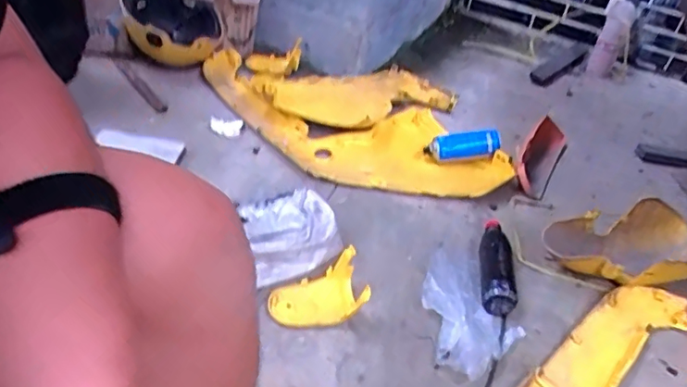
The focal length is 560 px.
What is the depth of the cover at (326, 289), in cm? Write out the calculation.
Opposite edges: (267, 305), (356, 253)
Real size ~ 17.8 cm
Size in pixels = sqrt((356 - 267)**2 + (305 - 253)**2) = 103 px
Depth = focal length * real size / size in pixels = 560 * 17.8 / 103 = 96.8 cm
